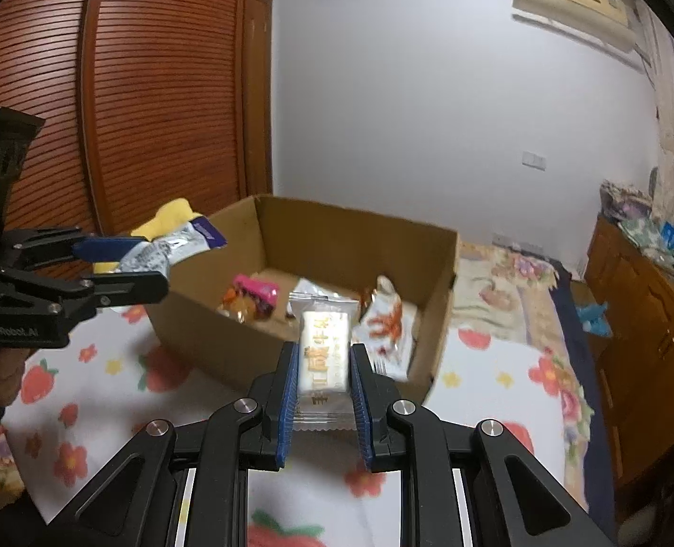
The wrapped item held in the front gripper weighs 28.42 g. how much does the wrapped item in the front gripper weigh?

It weighs 28.42 g.

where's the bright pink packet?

inside the cardboard box

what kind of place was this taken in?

It's an indoor room that looks like part of a home.

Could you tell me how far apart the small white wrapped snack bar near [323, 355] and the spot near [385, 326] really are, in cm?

20.2 cm

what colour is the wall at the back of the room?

The back wall is white.

